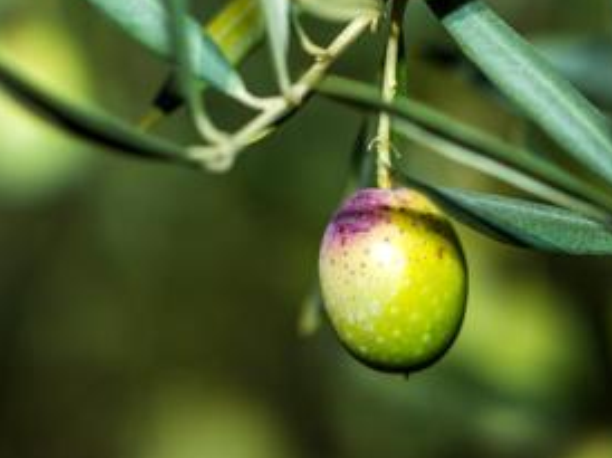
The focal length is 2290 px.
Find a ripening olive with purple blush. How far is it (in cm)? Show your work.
Position in the image: (394, 280)
Edges: (376, 188), (409, 371)
Apparent size = sqrt((409 - 376)**2 + (371 - 188)**2) = 186 px
Actual size ~ 2.3 cm
Distance = focal length * actual size / apparent size = 2290 * 2.3 / 186 = 28.3 cm
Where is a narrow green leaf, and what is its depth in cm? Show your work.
Position in the image: (456, 132)
Edges: (327, 79), (597, 195)
Apparent size = sqrt((597 - 327)**2 + (195 - 79)**2) = 294 px
Actual size ~ 3.1 cm
Distance = focal length * actual size / apparent size = 2290 * 3.1 / 294 = 24.1 cm
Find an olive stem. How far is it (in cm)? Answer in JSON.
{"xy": [389, 92], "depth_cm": 27.3}
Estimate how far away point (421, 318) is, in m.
0.28
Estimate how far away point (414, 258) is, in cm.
27.7
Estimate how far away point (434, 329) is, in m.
0.28
